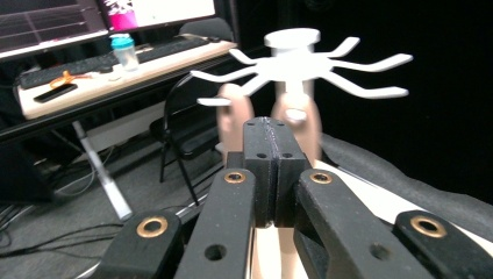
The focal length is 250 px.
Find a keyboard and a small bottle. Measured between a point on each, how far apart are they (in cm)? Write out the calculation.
Keyboard: pixel (35, 78), depth ≈ 115.7 cm
Small bottle: pixel (122, 42), depth ≈ 113.0 cm
Gap in the image plane ≈ 44.6 cm
Depth gap = 115.7 - 113.0 = 2.7 cm
Straight-line distance = √(gap in the image plane² + depth gap²) = √(44.6² + 2.7²) = 44.7 cm
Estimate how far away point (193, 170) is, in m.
1.744
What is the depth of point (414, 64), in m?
1.094
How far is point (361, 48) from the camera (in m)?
1.229
